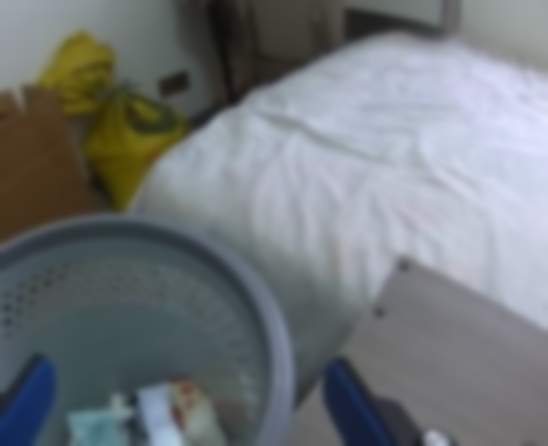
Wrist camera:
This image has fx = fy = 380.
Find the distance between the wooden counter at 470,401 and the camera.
0.195 m

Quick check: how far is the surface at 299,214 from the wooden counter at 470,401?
0.302 m

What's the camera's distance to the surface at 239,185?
0.499 m

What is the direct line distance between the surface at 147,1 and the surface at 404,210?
1.299 m

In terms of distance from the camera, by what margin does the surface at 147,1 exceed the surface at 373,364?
1.027 m

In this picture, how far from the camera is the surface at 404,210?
0.465 m

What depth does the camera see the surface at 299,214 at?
0.458 m

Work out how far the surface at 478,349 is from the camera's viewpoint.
0.222 m

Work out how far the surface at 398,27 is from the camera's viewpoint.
1.265 m

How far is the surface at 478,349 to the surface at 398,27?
1.370 m

